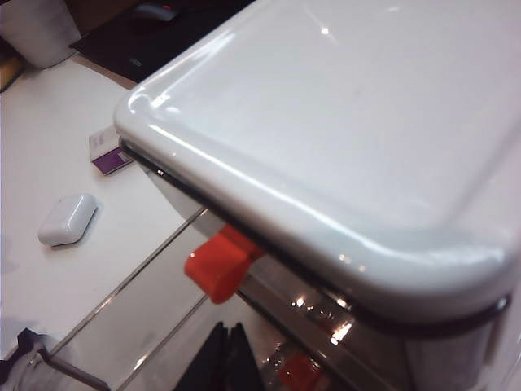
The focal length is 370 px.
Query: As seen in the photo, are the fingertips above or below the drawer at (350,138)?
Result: below
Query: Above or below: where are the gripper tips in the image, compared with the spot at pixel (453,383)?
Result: above
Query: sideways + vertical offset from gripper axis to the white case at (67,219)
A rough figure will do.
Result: left: 18 cm, down: 12 cm
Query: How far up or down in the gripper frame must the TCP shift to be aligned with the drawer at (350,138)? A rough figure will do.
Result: up: 5 cm
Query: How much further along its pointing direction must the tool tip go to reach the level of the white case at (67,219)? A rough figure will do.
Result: about 21 cm
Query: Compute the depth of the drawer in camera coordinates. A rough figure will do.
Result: about 8 cm
